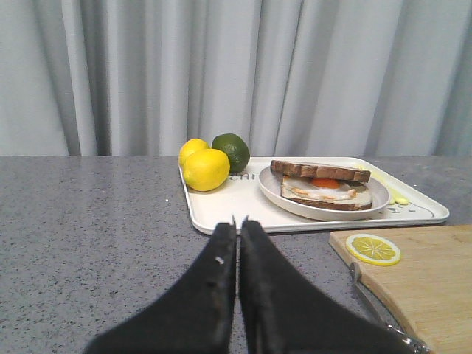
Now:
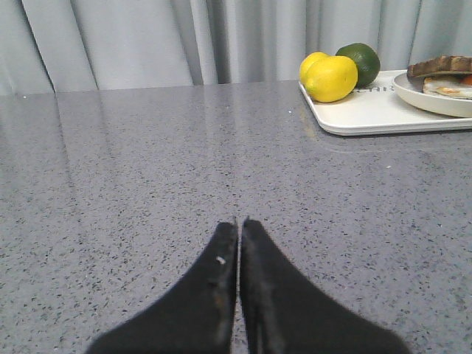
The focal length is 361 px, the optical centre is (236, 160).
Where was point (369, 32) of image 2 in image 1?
[243, 121]
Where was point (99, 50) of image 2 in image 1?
out of view
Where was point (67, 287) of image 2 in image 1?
out of view
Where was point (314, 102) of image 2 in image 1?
[190, 192]
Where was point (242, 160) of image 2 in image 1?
[112, 267]
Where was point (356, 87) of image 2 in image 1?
[229, 175]
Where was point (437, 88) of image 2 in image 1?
[292, 187]
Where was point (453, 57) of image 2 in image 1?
[302, 165]
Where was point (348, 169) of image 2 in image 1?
hidden
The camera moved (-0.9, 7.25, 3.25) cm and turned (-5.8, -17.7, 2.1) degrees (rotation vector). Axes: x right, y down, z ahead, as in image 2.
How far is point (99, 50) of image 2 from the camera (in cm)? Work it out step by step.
Same point in image 1: out of view, so can't triangulate
Estimated depth ≈ 69.5 cm
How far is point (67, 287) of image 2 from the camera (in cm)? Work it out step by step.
Same point in image 1: out of view, so can't triangulate
Estimated depth ≈ 22.1 cm
